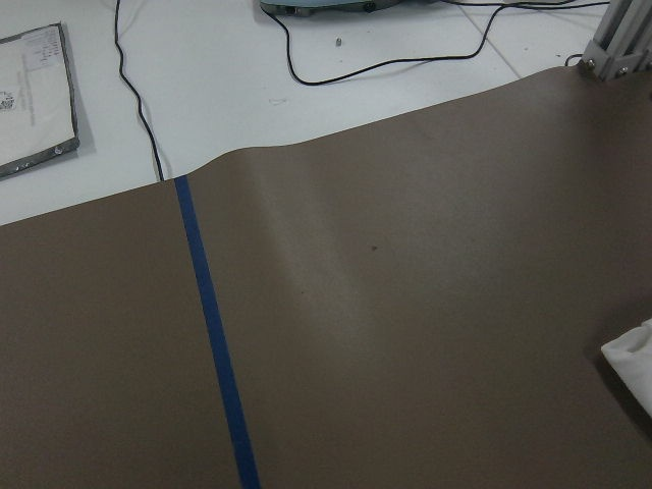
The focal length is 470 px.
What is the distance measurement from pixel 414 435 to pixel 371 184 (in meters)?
0.185

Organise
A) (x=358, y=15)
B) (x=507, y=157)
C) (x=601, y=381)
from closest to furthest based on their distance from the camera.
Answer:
1. (x=601, y=381)
2. (x=507, y=157)
3. (x=358, y=15)

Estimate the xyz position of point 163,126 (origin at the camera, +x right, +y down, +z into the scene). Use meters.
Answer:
(-0.193, -0.143, 0.562)

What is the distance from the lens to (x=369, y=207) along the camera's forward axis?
0.357 m

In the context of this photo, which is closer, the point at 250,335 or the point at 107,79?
the point at 250,335

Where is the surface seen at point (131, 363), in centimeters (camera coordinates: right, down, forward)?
(-12.3, 7.3, 30.0)

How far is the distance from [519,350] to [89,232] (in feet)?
1.025

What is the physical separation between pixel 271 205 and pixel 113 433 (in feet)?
0.605

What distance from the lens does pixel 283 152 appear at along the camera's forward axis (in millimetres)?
390

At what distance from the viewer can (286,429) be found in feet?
0.904

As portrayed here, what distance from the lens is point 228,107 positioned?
1.884 feet

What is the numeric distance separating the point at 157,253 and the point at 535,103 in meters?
0.334

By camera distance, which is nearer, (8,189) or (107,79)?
(8,189)

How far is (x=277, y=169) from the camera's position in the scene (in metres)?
0.380

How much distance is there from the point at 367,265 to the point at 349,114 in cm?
28.4

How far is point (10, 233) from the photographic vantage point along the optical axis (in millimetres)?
357

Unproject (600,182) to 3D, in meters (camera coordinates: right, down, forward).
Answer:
(0.209, -0.049, 0.360)

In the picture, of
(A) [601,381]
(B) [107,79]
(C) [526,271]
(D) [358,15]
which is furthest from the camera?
(D) [358,15]

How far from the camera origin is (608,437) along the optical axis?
0.265 m

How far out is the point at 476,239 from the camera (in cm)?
33.8

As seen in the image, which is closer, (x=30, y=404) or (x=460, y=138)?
(x=30, y=404)

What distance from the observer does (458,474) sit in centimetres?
25.9

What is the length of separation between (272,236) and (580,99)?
11.46 inches
